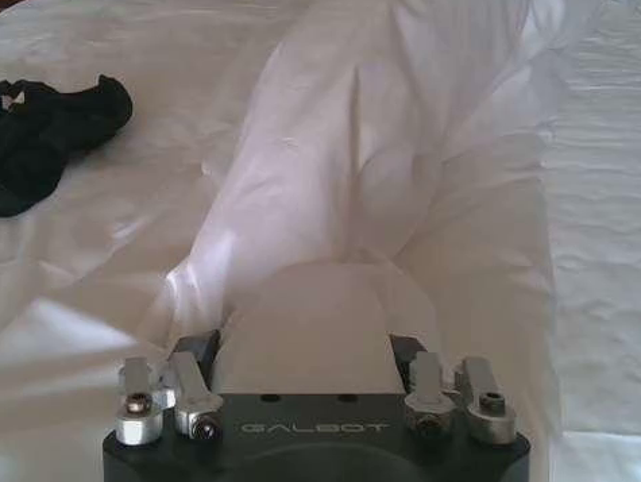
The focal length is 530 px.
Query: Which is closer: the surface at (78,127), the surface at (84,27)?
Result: surface at (78,127)
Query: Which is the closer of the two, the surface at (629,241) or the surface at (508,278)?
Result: surface at (508,278)
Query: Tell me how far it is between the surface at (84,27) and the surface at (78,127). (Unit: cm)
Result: 56.8
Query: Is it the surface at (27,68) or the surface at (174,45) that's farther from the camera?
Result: surface at (174,45)
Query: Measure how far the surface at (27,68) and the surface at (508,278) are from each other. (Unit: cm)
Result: 84.2
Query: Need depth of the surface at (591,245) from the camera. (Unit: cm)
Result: 60.3
